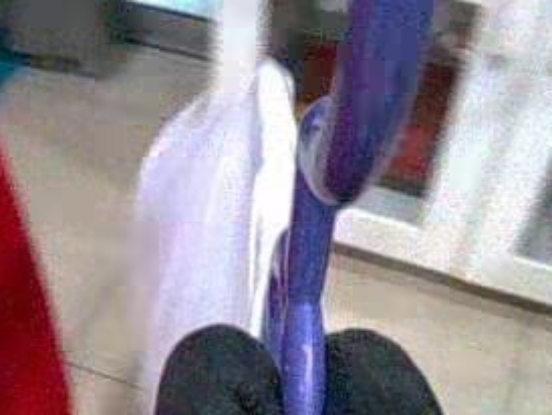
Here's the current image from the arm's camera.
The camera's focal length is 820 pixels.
Query: Range to the surface at <508, 220>? Round it.
Result: 99cm
Query: Find the distance between the surface at <409, 299> and the camera. Round it.
Result: 112cm
Query: At what distance from the camera does the surface at <540, 131> appear? Round it.
Result: 91cm
Query: How much is the distance from the surface at <534, 357> to the surface at <508, 220>? Round it.
Result: 19cm
Query: In this picture, how far from the camera is the surface at <534, 357>? Round it.
Result: 105cm
Query: What is the depth value of the surface at <534, 71>? Round it.
Result: 88cm
Query: I'd like to know the distance between the surface at <534, 71> and the surface at <393, 399>. Round it.
Result: 85cm
Query: Please verify whether the lens is less than 20cm from the surface at <393, 399>. (Y/N)
Result: Y
